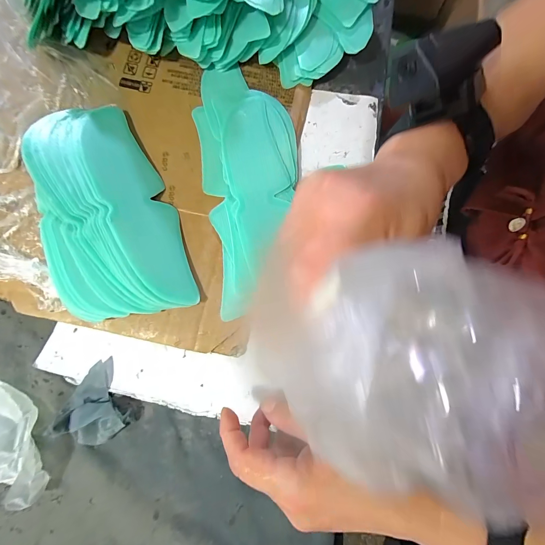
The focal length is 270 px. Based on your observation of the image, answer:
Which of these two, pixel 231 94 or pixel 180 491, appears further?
pixel 231 94

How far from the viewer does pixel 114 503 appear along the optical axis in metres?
0.244

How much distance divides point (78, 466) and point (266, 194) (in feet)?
1.052

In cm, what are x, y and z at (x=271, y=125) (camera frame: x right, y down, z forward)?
(-0.1, -16.6, 30.2)

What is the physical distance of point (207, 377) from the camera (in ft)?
0.886

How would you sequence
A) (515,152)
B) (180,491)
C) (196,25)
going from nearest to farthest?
(515,152) → (180,491) → (196,25)

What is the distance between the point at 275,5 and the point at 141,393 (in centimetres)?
41.7

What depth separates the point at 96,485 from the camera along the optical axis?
0.249m

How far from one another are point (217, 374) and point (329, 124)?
1.018 ft

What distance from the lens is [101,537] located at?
0.239 metres

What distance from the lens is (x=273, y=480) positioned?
17.6 cm

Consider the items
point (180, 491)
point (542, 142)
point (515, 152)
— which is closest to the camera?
point (542, 142)

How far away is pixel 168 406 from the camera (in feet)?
0.861

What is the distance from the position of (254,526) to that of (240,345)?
6.25 inches

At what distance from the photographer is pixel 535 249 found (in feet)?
0.639

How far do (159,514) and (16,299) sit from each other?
248mm

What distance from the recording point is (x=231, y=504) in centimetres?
24.5

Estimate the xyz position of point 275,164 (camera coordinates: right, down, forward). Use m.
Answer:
(0.003, -0.119, 0.293)

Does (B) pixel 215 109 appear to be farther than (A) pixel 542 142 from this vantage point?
Yes

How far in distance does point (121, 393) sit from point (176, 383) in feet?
0.180

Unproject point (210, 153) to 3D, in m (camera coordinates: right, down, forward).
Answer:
(-0.069, -0.133, 0.297)

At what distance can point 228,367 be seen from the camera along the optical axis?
0.272m
